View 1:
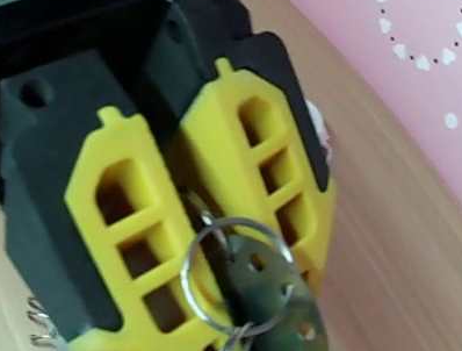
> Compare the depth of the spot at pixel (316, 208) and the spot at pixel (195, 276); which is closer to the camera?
the spot at pixel (195, 276)
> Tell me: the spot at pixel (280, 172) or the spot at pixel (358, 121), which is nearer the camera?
the spot at pixel (280, 172)
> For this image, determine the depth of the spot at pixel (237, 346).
roughly 3.6 inches
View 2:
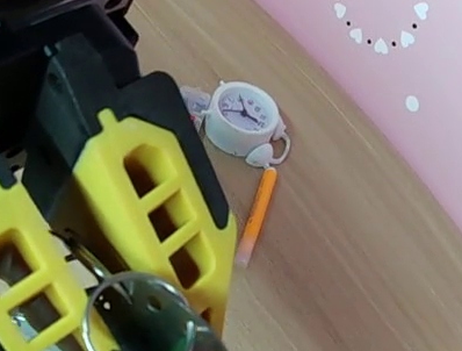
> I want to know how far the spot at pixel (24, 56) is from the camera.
roughly 3.5 inches
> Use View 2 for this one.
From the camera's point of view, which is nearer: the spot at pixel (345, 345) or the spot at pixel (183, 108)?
the spot at pixel (183, 108)
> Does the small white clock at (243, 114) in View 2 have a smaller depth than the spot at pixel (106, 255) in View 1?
no
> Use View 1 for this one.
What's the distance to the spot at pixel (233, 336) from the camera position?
roughly 3.4 inches
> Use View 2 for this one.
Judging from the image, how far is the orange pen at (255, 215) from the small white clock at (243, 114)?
roughly 5.2 inches
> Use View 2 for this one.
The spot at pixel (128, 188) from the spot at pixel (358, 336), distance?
roughly 18.6 inches
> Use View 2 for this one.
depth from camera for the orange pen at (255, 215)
roughly 21.5 inches
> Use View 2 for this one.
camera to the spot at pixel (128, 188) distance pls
roughly 3.9 inches
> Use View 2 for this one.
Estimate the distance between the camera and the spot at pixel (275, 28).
roughly 30.9 inches
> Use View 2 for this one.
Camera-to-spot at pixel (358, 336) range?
roughly 19.9 inches
